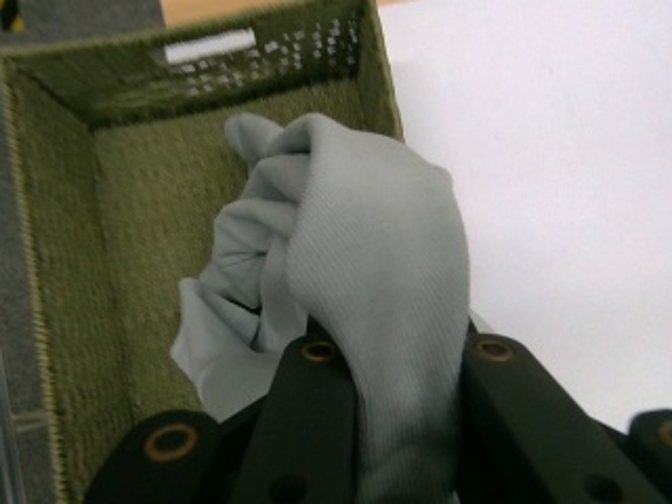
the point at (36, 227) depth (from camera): 0.30 m
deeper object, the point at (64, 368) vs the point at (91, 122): the point at (91, 122)
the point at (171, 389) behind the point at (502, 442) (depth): 0.33 m
